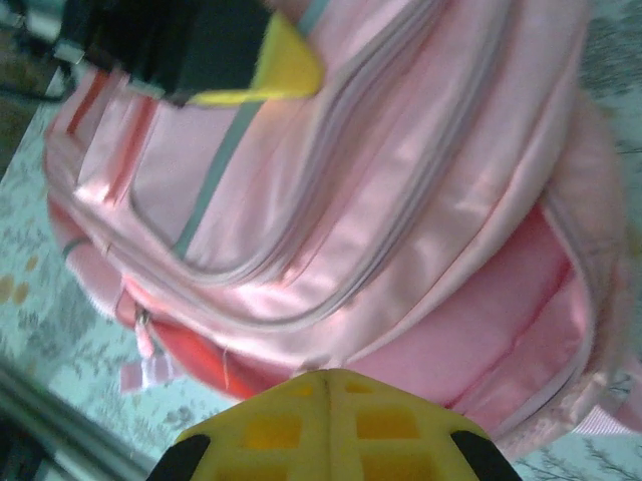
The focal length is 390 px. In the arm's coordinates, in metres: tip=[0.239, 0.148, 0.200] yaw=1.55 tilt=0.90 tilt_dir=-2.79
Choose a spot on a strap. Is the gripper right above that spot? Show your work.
Strap: at (612, 418)
Where the gripper would land: (431, 392)
Gap right in the picture ≈ 0.085 m
Gap up in the picture ≈ -0.015 m
Picture right, in the arm's axes = (cos(yaw), sin(yaw)) = (cos(1.55), sin(1.55)) = (0.021, 1.000)
Picture up, in the arm's axes = (-sin(yaw), cos(yaw)) = (-1.000, 0.021)
Move = gap right × picture right + gap up × picture up = 0.085 × (0.021, 1.000) + (-0.015) × (-1.000, 0.021) = (0.017, 0.085) m
Target = tip + move = (0.239, 0.148) + (0.017, 0.085) = (0.256, 0.233) m
Length of the move = √(0.017² + 0.085²) = 0.087 m
Lined up (within 0.02 m)? 0.087 ≥ 0.02, so no
